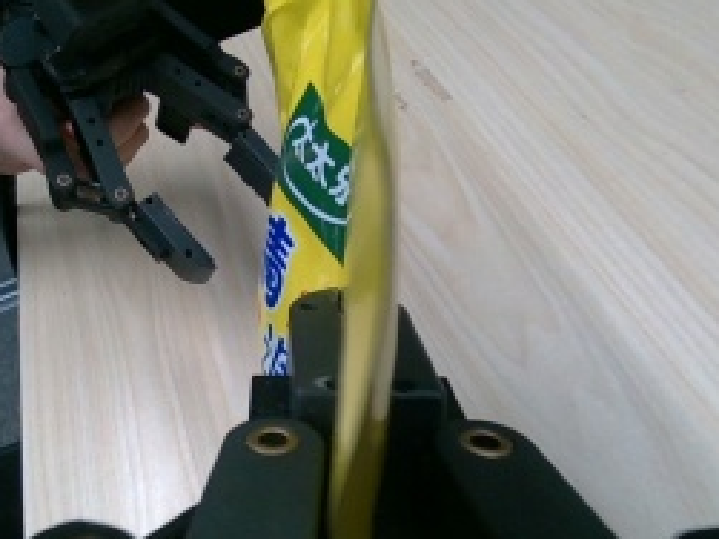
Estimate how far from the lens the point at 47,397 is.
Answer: 12.0 in
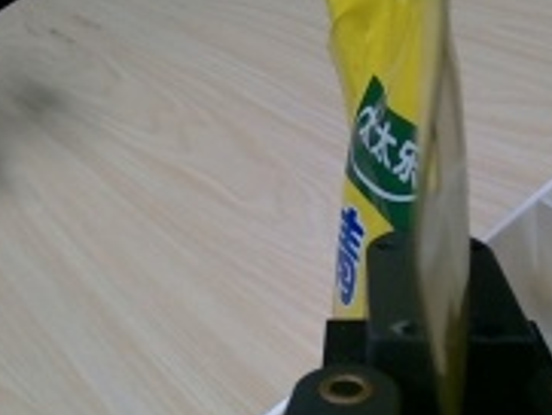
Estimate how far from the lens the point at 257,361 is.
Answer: 11.8 in
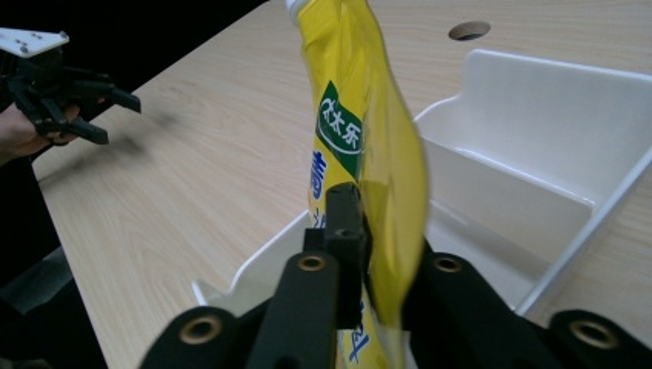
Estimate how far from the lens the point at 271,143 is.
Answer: 15.5 in
